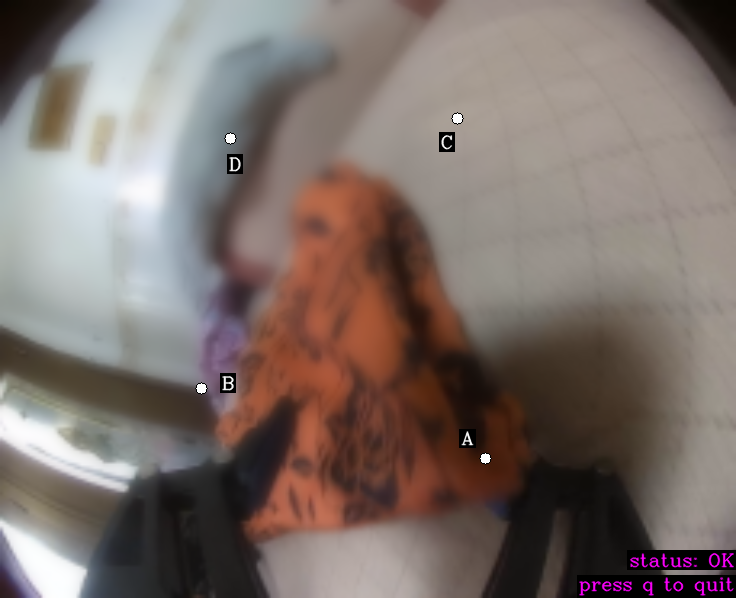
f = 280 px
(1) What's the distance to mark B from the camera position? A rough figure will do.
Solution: Roughly 118 centimeters
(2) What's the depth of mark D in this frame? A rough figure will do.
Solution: Roughly 36 centimeters
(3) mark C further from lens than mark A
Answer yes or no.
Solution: Yes
